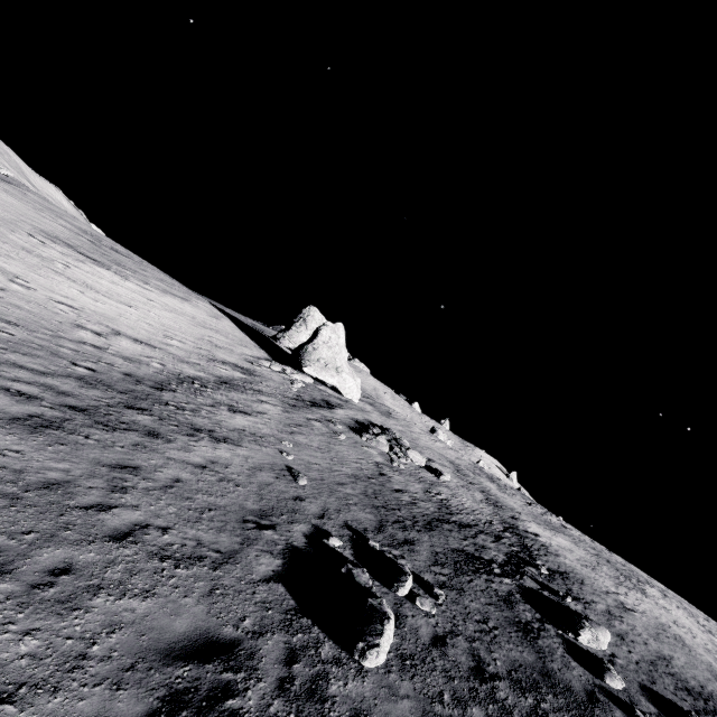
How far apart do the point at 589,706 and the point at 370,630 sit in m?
6.01

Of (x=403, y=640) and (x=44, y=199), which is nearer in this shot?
(x=403, y=640)

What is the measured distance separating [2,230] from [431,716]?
3126 centimetres

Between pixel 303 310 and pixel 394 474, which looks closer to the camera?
pixel 394 474

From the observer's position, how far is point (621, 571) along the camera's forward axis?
23.5 meters

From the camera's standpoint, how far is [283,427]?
60.5ft

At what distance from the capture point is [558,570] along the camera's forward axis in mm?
16516

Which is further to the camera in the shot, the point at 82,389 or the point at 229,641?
the point at 82,389

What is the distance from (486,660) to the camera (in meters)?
8.58

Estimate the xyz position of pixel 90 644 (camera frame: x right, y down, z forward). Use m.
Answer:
(-3.86, 4.12, 5.16)

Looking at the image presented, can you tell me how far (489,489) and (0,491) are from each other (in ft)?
90.5

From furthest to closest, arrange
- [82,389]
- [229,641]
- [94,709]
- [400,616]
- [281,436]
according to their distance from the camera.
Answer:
[281,436], [82,389], [400,616], [229,641], [94,709]

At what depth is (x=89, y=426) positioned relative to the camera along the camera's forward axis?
35.1 feet

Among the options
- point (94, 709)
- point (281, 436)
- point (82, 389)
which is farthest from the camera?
point (281, 436)

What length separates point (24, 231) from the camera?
23.9m

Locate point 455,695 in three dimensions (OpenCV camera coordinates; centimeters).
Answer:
(194, 676, 720)

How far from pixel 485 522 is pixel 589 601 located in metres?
4.91

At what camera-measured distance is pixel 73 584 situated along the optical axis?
590 centimetres

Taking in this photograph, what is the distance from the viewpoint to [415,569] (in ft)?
36.6

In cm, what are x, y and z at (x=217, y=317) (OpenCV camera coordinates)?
(-1411, -410, 3597)

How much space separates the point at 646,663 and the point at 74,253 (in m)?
38.0

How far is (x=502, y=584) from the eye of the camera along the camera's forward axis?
12695mm

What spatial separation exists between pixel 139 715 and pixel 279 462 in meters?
9.86
